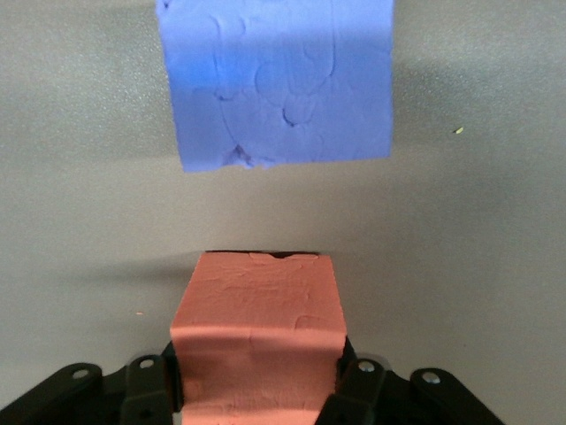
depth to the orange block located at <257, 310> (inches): 4.9
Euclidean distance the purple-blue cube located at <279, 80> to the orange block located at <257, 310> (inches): 3.1
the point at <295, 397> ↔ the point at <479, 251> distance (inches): 4.7
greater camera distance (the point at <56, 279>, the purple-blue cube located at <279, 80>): point at <56, 279>
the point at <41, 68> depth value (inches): 5.6
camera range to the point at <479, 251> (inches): 7.0
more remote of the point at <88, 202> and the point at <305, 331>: point at <88, 202>
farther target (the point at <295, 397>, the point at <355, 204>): point at <355, 204>
